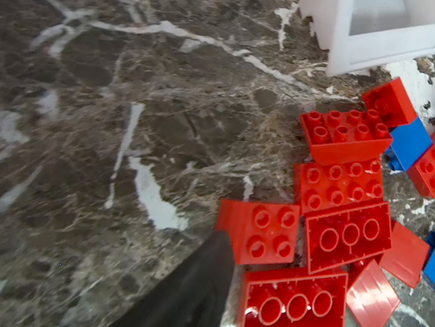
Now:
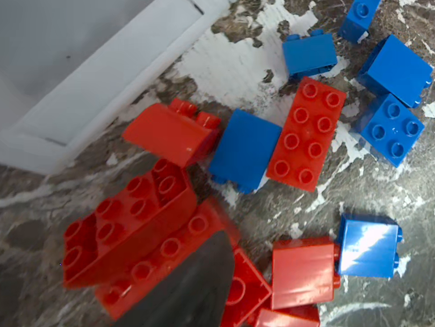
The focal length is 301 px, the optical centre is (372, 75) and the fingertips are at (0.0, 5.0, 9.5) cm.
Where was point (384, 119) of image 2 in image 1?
out of view
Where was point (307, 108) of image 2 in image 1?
out of view
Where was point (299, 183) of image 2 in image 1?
[433, 185]
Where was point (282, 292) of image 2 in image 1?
[390, 257]
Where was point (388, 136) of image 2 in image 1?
out of view
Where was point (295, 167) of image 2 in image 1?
[433, 173]
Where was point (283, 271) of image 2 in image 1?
[398, 242]
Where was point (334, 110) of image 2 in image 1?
out of view
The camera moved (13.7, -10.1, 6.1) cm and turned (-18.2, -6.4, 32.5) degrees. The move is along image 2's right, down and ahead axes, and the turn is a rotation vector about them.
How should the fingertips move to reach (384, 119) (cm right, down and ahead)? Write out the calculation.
Match in image 1: out of view, so can't triangulate
Estimated depth ≈ 18.9 cm
Right of the camera ≈ 0.8 cm
Down from the camera ≈ 2.6 cm
From the fingertips = (right, down, depth) − fingertips = (0.8, 2.6, 18.9) − (0.0, 5.0, 9.5) = (0.8, -2.4, 9.4) cm
Between the fingers? no
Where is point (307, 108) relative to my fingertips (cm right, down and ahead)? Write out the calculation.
Match in image 1: out of view, so can't triangulate
Estimated depth ≈ 19.7 cm
Right of the camera ≈ -4.2 cm
Down from the camera ≈ 2.0 cm
From the fingertips = (right, down, depth) − fingertips = (-4.2, 2.0, 19.7) − (0.0, 5.0, 9.5) = (-4.2, -3.0, 10.2) cm
Between the fingers? no
